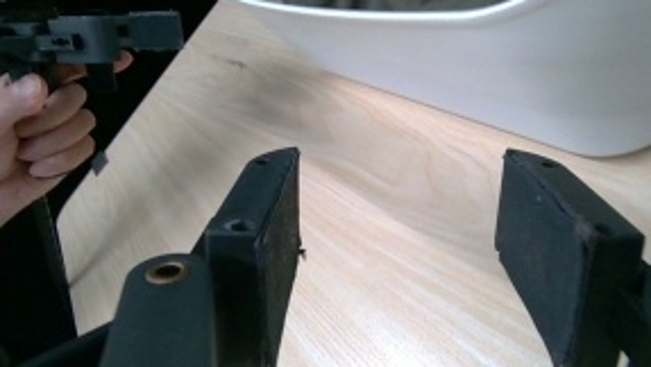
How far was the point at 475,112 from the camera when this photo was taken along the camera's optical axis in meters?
0.216

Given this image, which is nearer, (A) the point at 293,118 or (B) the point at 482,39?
(B) the point at 482,39

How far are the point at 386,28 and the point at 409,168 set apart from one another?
0.333ft

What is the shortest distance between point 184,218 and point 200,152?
6.6cm

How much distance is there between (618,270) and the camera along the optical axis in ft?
0.225

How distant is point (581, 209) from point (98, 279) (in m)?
0.446

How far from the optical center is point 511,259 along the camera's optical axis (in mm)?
98

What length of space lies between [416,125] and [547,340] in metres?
0.193

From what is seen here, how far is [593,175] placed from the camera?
0.608 ft

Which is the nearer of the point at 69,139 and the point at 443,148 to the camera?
the point at 443,148

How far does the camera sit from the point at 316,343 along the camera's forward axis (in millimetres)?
242

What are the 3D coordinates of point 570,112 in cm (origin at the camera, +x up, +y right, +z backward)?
(2.4, 8.1, -15.8)

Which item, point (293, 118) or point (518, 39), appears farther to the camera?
point (293, 118)

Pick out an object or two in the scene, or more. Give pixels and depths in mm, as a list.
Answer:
- tub [572, 57]: 134 mm

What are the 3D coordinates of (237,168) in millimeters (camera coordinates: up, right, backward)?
(12, -66, -377)

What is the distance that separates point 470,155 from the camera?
0.231 m

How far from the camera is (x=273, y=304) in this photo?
0.081 m

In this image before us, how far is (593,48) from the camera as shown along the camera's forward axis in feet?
0.431
